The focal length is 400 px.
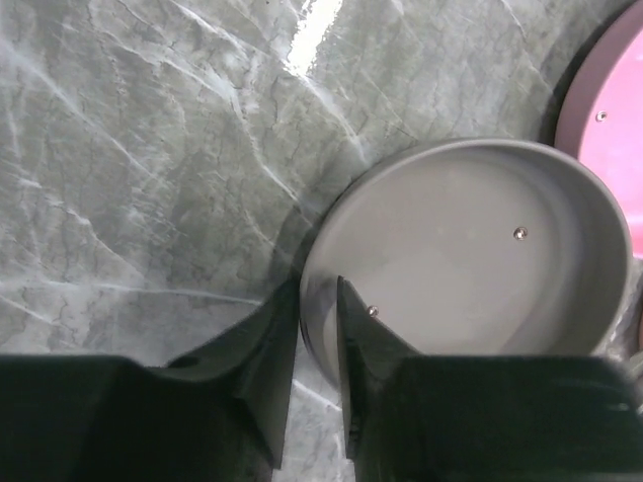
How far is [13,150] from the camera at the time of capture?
0.358 feet

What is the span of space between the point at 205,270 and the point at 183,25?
0.249 feet

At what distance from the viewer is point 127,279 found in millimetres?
133

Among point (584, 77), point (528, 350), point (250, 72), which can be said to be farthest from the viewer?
point (528, 350)

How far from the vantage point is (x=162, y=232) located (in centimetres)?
13.0

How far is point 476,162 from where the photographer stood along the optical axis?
0.136 m

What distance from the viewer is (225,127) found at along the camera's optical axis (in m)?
0.122

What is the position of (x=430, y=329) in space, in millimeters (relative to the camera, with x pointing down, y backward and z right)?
(37, -164, 45)

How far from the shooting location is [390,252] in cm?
14.8

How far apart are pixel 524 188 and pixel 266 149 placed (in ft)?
0.303

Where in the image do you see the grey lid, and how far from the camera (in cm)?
[474, 252], 15.2 cm

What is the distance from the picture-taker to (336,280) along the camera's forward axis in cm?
14.9

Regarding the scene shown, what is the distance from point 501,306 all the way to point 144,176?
143 millimetres

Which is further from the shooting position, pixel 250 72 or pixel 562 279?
pixel 562 279

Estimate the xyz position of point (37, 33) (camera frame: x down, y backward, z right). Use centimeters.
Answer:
(-5.2, -10.1, -7.1)

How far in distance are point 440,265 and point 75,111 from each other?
13.0cm

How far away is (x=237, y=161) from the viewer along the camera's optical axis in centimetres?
12.7

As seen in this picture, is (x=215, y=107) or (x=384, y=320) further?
(x=384, y=320)
